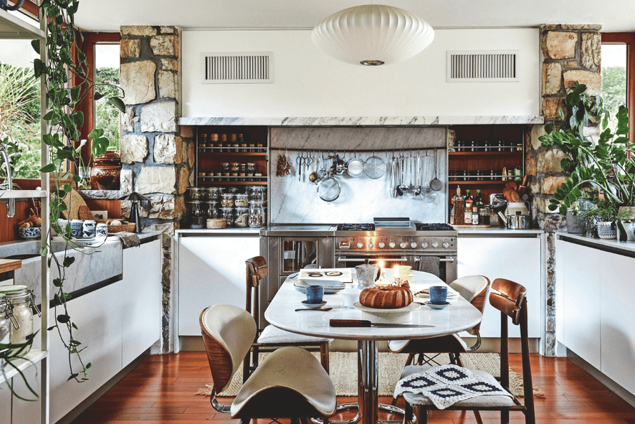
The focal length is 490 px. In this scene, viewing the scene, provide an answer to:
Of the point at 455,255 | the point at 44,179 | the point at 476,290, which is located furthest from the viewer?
the point at 455,255

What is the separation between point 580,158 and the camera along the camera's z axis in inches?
150

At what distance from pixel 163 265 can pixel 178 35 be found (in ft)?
6.47

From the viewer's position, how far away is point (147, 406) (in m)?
3.00

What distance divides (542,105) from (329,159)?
1.91m

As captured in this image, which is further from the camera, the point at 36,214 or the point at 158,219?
the point at 158,219

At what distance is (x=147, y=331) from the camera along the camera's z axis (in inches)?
148

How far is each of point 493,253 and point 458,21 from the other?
6.40ft

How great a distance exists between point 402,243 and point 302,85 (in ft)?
5.31

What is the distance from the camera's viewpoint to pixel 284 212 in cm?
464

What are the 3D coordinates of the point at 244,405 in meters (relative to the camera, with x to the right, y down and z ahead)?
(-0.27, 0.71, 1.80)

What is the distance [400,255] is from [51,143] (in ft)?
9.89

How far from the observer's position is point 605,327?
3.17 meters

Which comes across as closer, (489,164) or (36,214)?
(36,214)

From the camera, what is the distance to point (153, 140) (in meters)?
4.13

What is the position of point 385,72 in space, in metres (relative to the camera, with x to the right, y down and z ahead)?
(0.60, -1.21, 4.24)

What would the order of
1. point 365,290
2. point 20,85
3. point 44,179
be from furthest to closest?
point 20,85
point 365,290
point 44,179

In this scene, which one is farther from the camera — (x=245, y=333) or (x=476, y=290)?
(x=476, y=290)

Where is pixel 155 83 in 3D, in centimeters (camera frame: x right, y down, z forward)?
(-137, -109, 414)

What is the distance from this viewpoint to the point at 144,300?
3703 mm

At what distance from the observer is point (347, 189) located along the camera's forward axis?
463cm

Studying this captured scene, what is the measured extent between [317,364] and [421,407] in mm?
529

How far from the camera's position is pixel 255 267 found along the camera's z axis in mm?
2865
